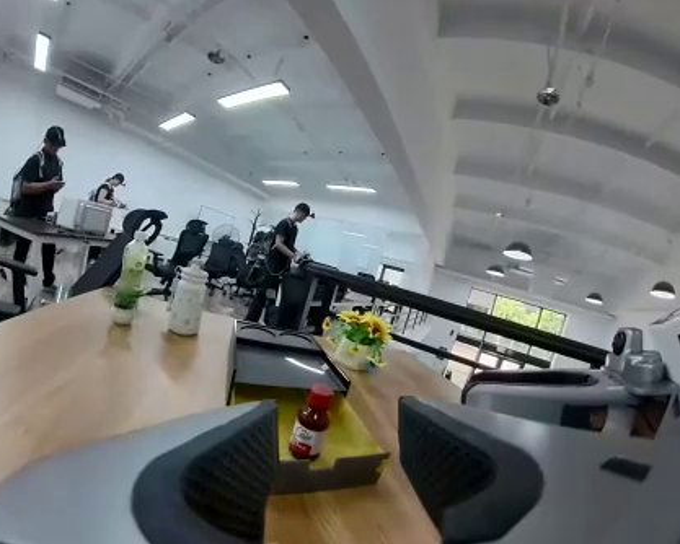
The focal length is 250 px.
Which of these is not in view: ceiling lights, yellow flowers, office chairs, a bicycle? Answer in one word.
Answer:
Bicycle
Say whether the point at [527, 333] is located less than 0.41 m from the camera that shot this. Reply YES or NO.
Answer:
NO.
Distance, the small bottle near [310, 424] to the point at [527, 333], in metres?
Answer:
Around 1.00 m, point to point.
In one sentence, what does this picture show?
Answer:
A gripper's two dark-padded jaws reach toward a red-capped bottle in an open box on a wooden table, with people in dark clothes standing in a bright white room behind.
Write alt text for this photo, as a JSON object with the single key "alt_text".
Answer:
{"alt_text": "View past gripper jaws of a wooden table holding bottles, an open box and yellow flowers, with people and office chairs in the background"}
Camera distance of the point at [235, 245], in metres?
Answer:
The depth is 4.21 m.
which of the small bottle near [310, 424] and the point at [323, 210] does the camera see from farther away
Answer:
Looks like the point at [323, 210].
